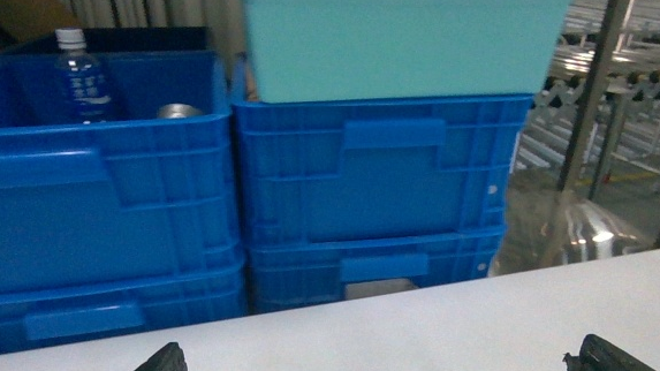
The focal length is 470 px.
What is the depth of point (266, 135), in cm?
46.3
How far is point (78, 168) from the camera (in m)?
0.386
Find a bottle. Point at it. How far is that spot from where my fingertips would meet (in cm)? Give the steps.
Where the fingertips would meet: pixel (381, 360), depth ≈ 10.0 cm
Bottle: pixel (81, 74), depth ≈ 64.5 cm
Ahead = object depth - fingertip depth = 64.5 - 10.0 = 54.5 cm
Right of the fingertips ≈ -36.9 cm
Down from the fingertips ≈ -27.4 cm
Distance = √(ahead² + right² + down²) = √(54.5² + (-36.9)² + (-27.4)²) = 71.3 cm
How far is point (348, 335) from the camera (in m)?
0.480
